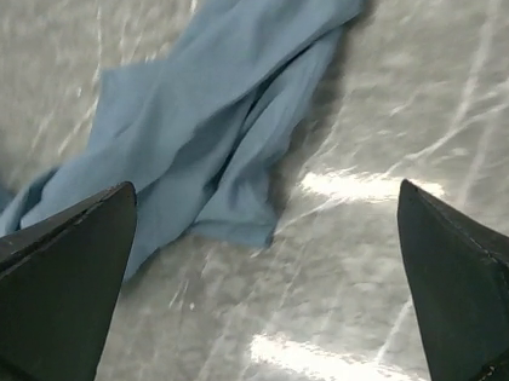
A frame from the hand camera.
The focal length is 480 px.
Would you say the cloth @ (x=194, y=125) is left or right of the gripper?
left

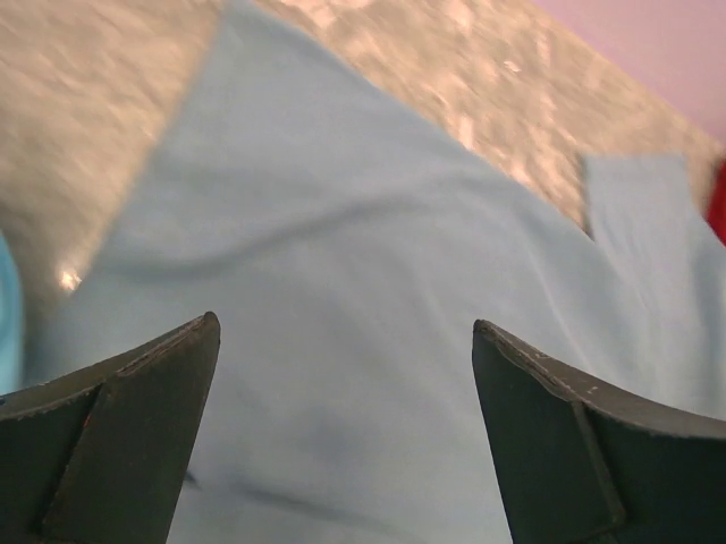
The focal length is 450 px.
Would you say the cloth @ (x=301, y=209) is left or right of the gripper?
left

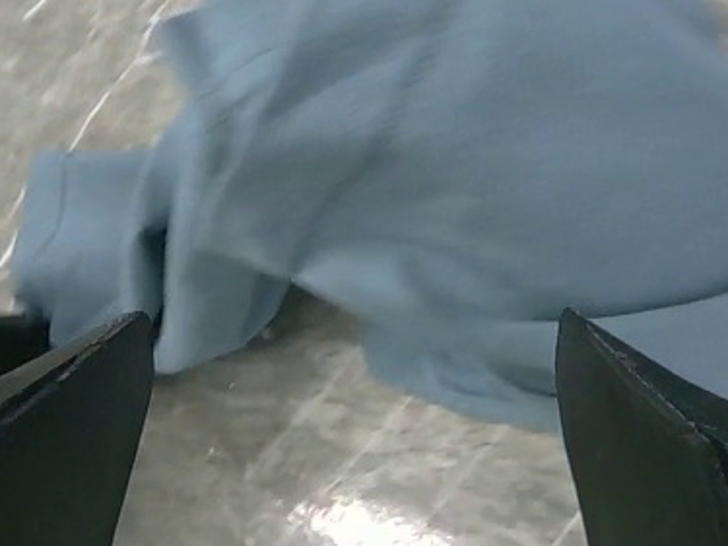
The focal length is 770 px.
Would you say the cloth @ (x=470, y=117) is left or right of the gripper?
right

